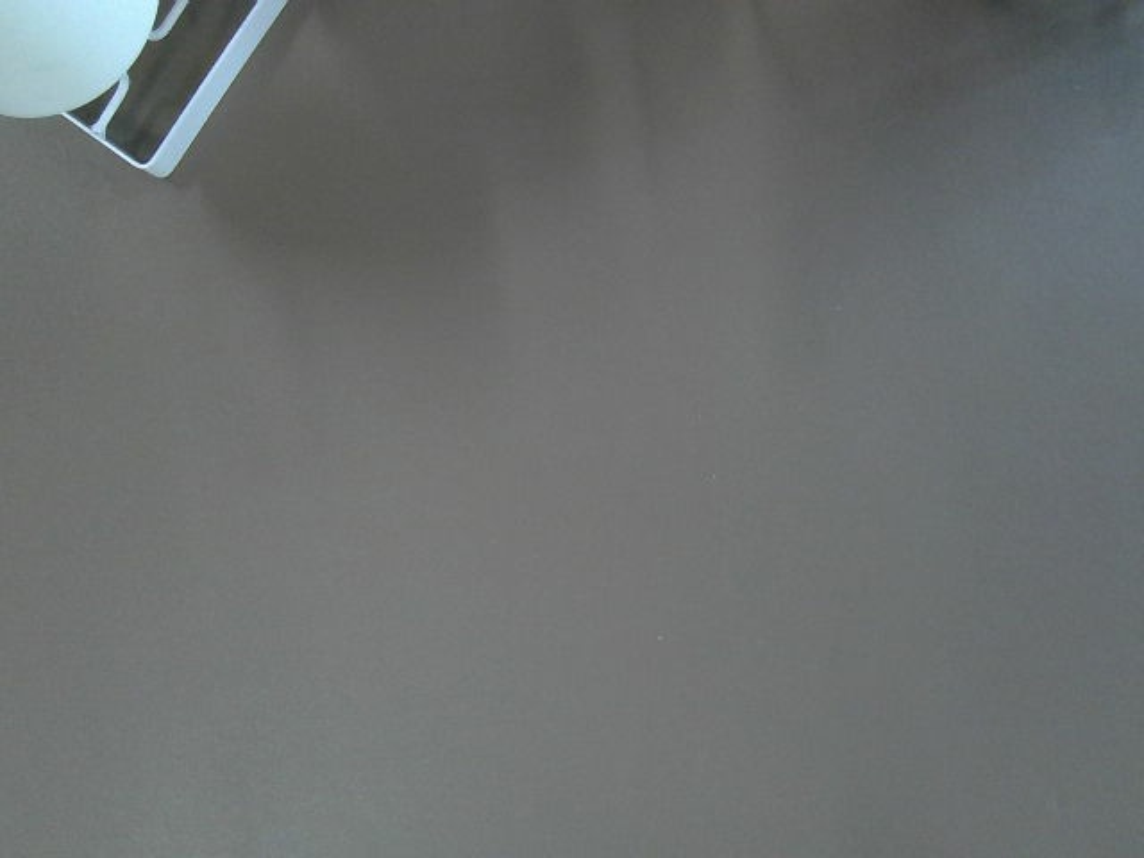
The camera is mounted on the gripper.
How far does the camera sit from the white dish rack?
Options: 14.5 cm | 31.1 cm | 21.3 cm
31.1 cm
